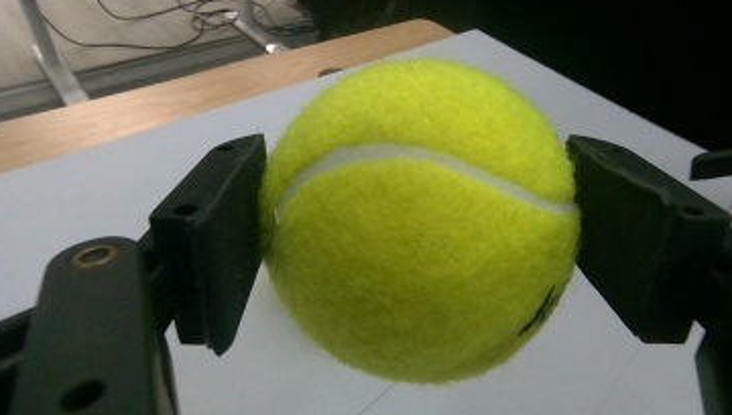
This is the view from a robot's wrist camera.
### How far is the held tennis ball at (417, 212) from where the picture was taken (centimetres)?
7.8 cm

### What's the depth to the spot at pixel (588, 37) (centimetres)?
118.2 cm

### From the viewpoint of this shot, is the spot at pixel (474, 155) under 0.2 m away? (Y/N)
Y

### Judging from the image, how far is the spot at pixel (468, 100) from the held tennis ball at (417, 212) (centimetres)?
2.5 cm

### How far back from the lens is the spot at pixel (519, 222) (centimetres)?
8.0 cm

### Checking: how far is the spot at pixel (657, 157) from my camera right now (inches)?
18.4 in

